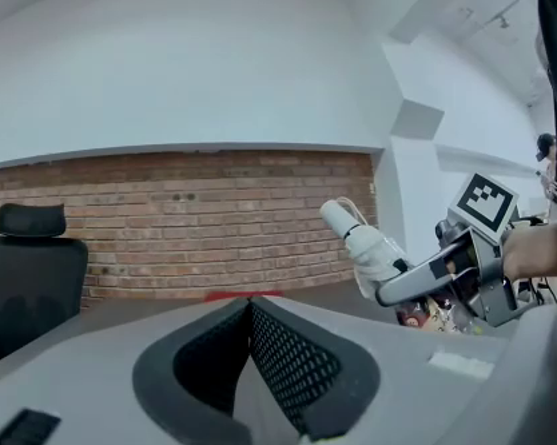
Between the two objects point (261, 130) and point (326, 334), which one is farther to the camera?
point (261, 130)

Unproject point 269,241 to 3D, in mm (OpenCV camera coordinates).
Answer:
(-47, 97, 1040)

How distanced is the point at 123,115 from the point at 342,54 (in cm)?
136.0

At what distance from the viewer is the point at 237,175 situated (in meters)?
1.000

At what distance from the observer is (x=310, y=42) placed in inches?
38.50

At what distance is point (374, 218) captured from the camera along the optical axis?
1223 mm

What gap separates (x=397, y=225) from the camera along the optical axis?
1092 millimetres

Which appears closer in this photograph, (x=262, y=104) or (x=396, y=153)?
(x=262, y=104)

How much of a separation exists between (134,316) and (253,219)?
2.199ft

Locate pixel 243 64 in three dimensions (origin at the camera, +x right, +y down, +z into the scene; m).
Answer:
(-0.167, -0.834, 0.866)

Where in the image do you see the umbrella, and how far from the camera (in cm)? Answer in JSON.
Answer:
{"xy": [367, 243], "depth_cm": 24.4}

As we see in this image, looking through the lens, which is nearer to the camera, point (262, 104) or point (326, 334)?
point (326, 334)

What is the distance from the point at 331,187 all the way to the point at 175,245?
897 mm

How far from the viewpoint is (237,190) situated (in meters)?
0.999

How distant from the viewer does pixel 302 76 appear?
0.952 metres

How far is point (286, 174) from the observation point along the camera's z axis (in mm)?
1071

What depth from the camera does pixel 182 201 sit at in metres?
0.926

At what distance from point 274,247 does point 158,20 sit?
1.550 meters
